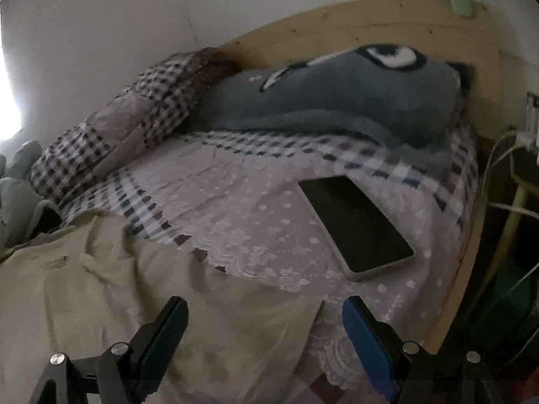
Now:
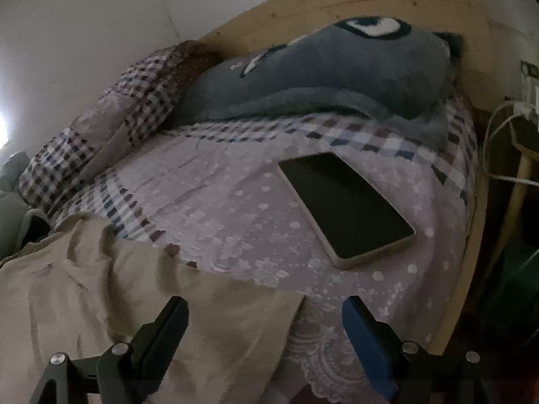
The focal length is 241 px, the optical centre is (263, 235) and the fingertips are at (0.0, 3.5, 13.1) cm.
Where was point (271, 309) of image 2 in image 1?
[296, 310]
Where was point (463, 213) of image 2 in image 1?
[458, 238]
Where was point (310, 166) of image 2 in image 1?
[327, 188]
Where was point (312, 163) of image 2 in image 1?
[329, 185]
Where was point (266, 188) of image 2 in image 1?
[288, 205]
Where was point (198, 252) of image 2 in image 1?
[226, 258]
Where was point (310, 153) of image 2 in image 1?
[326, 175]
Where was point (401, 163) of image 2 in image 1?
[407, 190]
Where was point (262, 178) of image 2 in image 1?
[283, 195]
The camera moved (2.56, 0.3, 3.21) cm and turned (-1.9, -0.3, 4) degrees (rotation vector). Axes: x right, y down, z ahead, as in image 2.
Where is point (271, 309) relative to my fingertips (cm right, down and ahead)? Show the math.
Match in image 1: (296, 310)
Lens distortion: small
Corrected for the turn = (296, 310) rotated by (1.9, 0.3, -4) degrees = (302, 299)
Parallax in x = 302 - 271 = 31 px
Pixels from centre = 302 - 263 = 39 px
Depth = (focal length * move right - pixels from centre * move ahead) / parallax = (241 * 2.56 - 39 * 3.21) / 31 = (616.96 - 125.19) / 31 = 491.77 / 31 = 15.9 cm
Right of the camera = (x - centre x) * depth / focal length = (271 - 263) * 15.9 / 241 = 0.5 cm
Down from the camera = (y - centre y) * depth / focal length = (309 - 235) * 15.9 / 241 = 4.9 cm
Offset = (right, down, depth) - fingertips = (0.5, 4.9, 15.9) - (0.0, 3.5, 13.1) = (0.5, 1.4, 2.8) cm
Between the fingers? no
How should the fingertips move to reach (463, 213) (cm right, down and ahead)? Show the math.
Match in image 1: (458, 238)
Lens distortion: too large to triangulate
Estimated depth ≈ 19.2 cm
Right of the camera ≈ 21.5 cm
Down from the camera ≈ -2.4 cm
Offset = (right, down, depth) - fingertips = (21.5, -2.4, 19.2) - (0.0, 3.5, 13.1) = (21.5, -5.9, 6.1) cm
Between the fingers? no
